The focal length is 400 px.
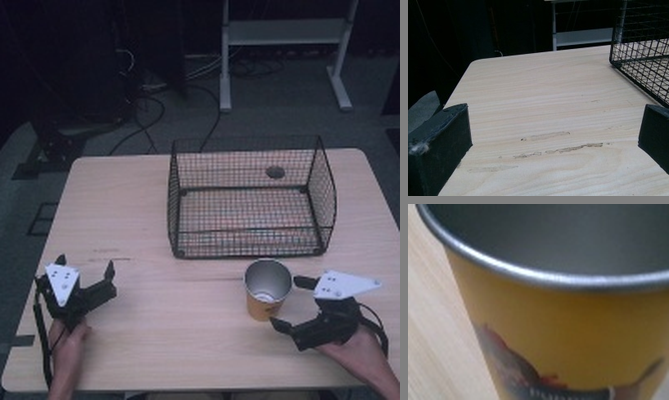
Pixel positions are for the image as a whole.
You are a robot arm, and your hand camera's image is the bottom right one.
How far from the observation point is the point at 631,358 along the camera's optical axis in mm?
96

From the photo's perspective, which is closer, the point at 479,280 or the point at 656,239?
the point at 479,280

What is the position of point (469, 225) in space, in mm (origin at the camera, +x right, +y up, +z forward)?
(-22, 25, 127)

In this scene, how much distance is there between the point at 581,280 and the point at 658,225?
0.079 meters

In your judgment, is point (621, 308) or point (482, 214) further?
point (482, 214)

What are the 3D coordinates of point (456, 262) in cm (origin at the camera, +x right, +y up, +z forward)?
(-1.8, 0.9, 8.7)

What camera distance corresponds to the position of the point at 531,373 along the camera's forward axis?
10.7cm

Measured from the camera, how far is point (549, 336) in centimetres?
8.8

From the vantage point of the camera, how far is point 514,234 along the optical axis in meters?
0.150

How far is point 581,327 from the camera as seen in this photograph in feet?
0.275

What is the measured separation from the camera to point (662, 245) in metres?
0.141

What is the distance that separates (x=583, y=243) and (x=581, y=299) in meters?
0.089

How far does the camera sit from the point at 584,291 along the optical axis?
0.071m

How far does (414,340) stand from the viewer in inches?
7.93

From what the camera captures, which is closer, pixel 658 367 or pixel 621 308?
pixel 621 308

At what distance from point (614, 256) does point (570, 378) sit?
7.1cm

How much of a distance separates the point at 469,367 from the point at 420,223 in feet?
0.407
